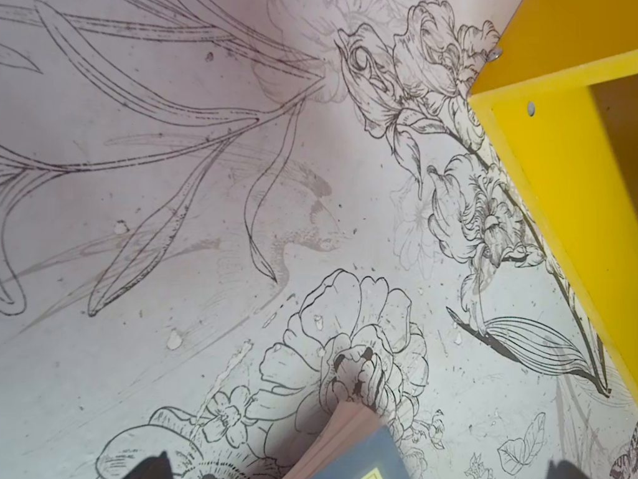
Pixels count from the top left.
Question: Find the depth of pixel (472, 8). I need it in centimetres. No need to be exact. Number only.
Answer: 26

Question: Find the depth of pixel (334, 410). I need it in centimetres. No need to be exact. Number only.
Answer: 21

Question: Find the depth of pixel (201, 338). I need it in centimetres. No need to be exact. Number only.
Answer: 17

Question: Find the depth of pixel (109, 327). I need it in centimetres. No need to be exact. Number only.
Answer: 16

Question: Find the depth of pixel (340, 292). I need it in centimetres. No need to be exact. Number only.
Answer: 21

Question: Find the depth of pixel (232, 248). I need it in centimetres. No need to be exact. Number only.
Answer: 18

